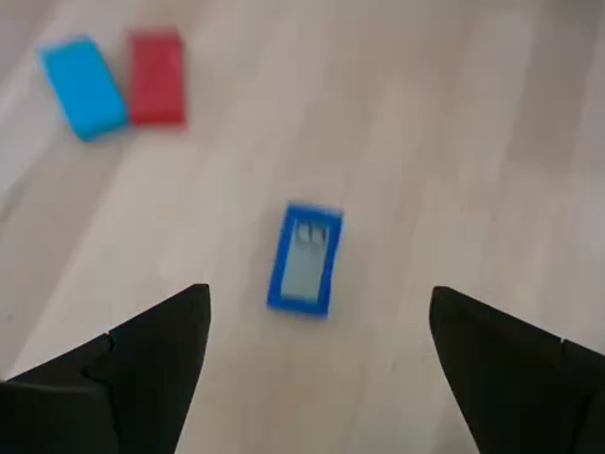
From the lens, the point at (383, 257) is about 261 mm away.
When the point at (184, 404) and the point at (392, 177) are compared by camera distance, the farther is the point at (392, 177).
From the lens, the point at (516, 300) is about 266 mm away.
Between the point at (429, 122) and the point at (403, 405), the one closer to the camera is the point at (403, 405).
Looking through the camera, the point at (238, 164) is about 265 mm away.
